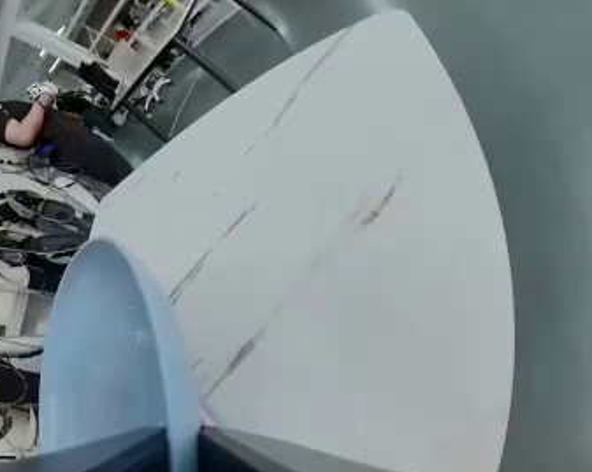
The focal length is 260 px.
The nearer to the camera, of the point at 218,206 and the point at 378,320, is the point at 378,320.
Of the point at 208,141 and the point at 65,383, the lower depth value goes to the point at 65,383.
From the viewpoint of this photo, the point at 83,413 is 13 cm away.
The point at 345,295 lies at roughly 17 cm from the camera.
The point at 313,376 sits 15 cm from the camera.
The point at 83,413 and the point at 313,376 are 19 cm apart.
